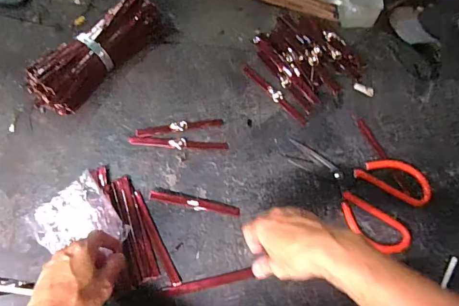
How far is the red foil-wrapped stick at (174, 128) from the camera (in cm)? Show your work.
Edges: (134, 133), (223, 120)
Real size: about 14.7 cm
Size in pixels = sqrt((223 - 134)^2 + (133 - 120)^2) = 90 px
Focal length: about 380 px
Distance = focal length * real size / size in pixels = 380 * 14.7 / 90 = 62.1 cm
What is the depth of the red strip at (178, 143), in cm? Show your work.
Edges: (129, 143), (228, 144)
Real size: about 15.8 cm
Size in pixels = sqrt((228 - 129)^2 + (144 - 143)^2) = 99 px
Distance = focal length * real size / size in pixels = 380 * 15.8 / 99 = 60.6 cm
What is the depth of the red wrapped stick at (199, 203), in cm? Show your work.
Edges: (149, 193), (240, 213)
Real size: about 14.1 cm
Size in pixels = sqrt((240 - 149)^2 + (213 - 193)^2) = 93 px
Distance = focal length * real size / size in pixels = 380 * 14.1 / 93 = 57.6 cm
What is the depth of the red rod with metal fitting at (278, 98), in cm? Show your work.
Edges: (242, 68), (306, 121)
Real size: about 14.0 cm
Size in pixels = sqrt((306 - 242)^2 + (121 - 68)^2) = 83 px
Distance = focal length * real size / size in pixels = 380 * 14.0 / 83 = 64.1 cm
